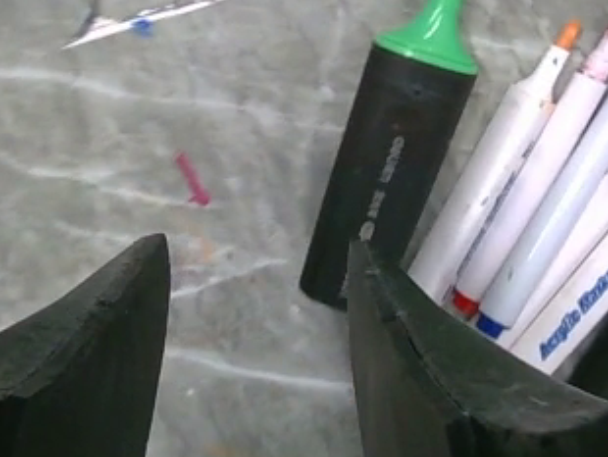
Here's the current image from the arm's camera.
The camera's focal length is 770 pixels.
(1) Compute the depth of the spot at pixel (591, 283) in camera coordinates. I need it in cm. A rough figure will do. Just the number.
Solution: 21
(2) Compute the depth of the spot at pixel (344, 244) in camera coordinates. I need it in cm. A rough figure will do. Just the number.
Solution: 21
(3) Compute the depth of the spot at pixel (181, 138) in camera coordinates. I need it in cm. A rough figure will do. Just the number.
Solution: 22
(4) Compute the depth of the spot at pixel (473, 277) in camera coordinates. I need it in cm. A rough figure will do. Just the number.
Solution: 21
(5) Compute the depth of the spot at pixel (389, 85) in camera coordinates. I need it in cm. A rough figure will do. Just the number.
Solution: 19
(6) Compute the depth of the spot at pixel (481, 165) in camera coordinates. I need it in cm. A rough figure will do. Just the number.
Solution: 20
